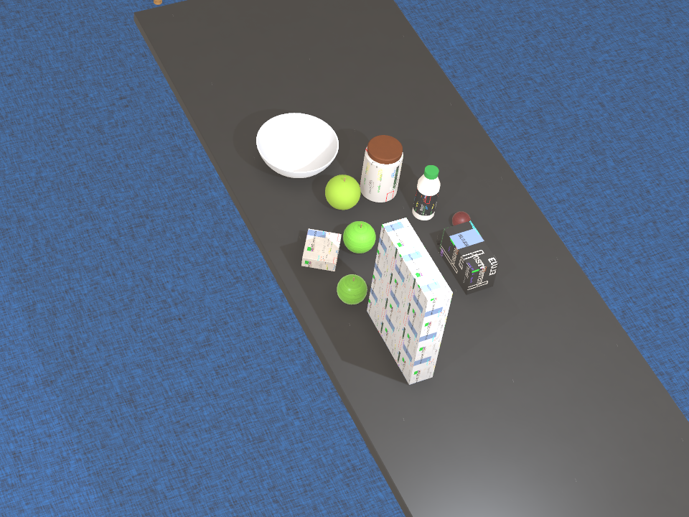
Depth check: which is nearer the camera, the bowl near (297,144) or the box near (408,300)?
Answer:
the box
Looking at this photo, is the point at (44,54) or the point at (339,259) farther from where the picture was taken?
Answer:
the point at (44,54)
Can you tell how far the point at (394,354) is from the camera?
Answer:
approximately 3.09 meters
Which is further off, the point at (99,35) or the ball near (460,217)?
Answer:
the point at (99,35)
